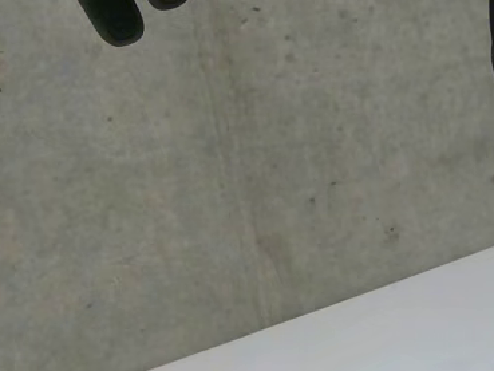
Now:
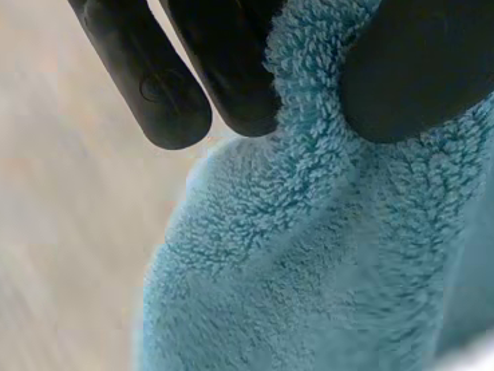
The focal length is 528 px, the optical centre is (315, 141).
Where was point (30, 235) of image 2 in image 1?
out of view
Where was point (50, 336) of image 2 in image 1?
out of view
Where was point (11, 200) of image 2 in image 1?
out of view
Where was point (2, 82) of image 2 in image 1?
out of view
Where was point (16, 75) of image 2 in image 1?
out of view
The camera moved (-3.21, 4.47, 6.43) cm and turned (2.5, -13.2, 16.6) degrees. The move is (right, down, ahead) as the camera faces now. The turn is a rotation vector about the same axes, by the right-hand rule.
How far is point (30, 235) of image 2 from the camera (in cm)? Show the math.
Same point in image 1: out of view, so can't triangulate
Depth ≈ 57.9 cm
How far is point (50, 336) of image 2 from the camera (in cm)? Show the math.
Same point in image 1: out of view, so can't triangulate
Depth ≈ 57.0 cm
